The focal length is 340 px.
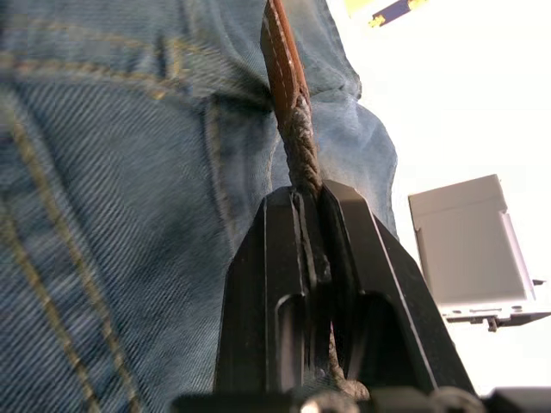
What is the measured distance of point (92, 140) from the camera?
0.290ft

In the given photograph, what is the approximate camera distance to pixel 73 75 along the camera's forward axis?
89 millimetres

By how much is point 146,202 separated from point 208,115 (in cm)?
4.0

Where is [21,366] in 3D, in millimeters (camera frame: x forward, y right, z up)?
(69, -53, -34)

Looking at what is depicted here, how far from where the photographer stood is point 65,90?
86 millimetres

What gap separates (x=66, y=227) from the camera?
3.14 inches

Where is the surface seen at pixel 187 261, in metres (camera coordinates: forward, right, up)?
(0.103, -0.027, -0.018)

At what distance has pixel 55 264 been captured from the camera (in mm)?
77

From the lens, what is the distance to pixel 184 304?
99 millimetres

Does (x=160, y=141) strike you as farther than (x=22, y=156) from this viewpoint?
Yes

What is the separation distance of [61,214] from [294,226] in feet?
0.184

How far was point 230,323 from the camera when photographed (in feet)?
0.185

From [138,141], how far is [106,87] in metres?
0.017

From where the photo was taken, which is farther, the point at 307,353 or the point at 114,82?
the point at 114,82

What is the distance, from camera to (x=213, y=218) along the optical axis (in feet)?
0.378

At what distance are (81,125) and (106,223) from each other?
2.6 cm

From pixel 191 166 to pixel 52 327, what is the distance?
0.196 feet

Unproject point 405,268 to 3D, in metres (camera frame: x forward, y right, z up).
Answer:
(0.062, 0.024, -0.012)

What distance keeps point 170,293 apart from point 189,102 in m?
0.063

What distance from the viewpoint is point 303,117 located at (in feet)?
0.296

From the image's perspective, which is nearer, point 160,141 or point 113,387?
point 113,387
